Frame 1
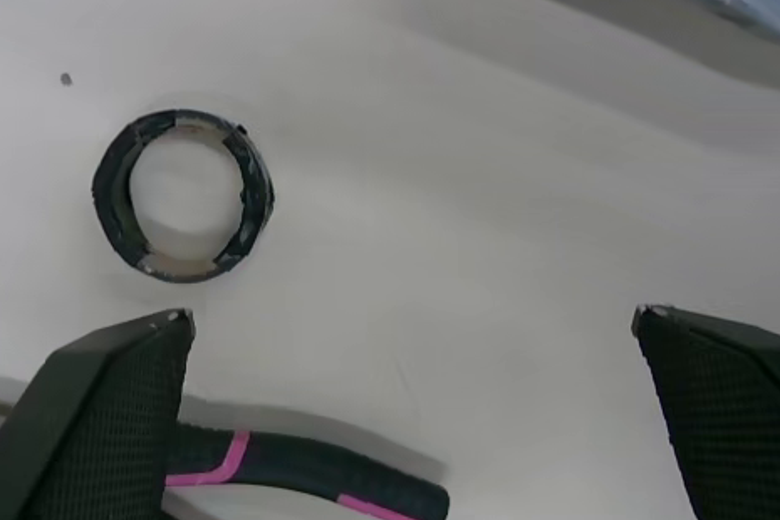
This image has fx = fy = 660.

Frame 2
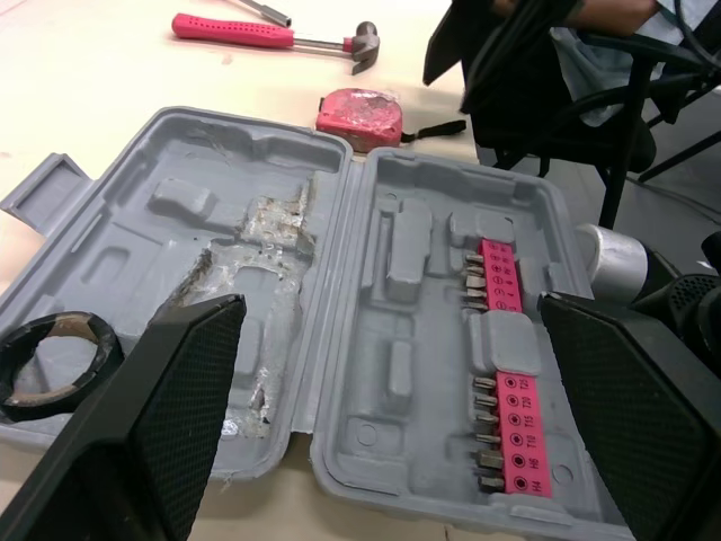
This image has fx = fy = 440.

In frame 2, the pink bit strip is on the right.
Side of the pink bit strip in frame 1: left.
